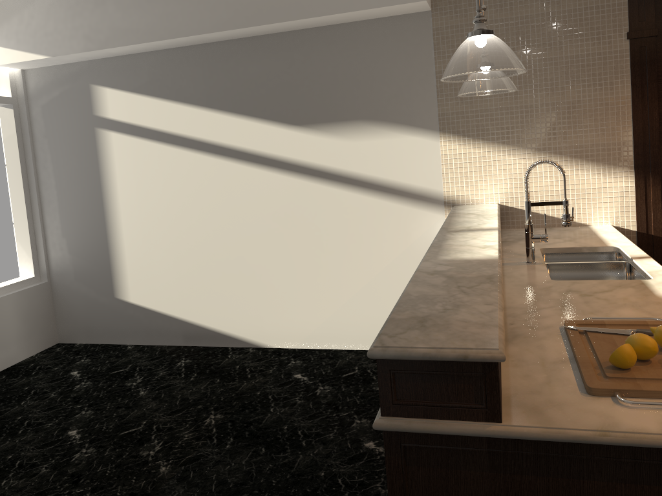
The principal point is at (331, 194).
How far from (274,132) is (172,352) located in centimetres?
202

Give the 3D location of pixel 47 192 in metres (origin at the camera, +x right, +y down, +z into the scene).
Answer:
(-2.54, -0.02, 5.11)

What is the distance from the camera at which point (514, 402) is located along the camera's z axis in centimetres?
145

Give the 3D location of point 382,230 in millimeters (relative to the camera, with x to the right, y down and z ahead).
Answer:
(386, 272, 4290)

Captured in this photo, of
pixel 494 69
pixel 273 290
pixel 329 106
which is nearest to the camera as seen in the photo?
pixel 494 69

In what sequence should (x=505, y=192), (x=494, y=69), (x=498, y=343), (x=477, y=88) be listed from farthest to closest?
1. (x=505, y=192)
2. (x=477, y=88)
3. (x=494, y=69)
4. (x=498, y=343)

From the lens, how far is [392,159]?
421 centimetres

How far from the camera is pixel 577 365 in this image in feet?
5.33

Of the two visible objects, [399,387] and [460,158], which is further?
[460,158]

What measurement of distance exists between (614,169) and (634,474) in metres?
2.89

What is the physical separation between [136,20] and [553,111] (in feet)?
10.2

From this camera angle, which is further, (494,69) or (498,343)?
(494,69)

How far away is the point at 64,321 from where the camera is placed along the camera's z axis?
205 inches

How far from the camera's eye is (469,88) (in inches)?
119

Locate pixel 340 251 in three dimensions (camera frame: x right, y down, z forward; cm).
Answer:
(7, 44, 440)

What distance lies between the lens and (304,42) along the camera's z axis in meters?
4.31

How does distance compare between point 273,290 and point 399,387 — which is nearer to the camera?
point 399,387

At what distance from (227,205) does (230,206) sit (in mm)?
23

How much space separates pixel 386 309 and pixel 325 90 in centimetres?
173

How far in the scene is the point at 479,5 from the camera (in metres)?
2.13

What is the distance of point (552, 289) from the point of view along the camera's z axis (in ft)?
7.96

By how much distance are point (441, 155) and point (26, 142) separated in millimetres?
3641

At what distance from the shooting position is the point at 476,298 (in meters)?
1.74
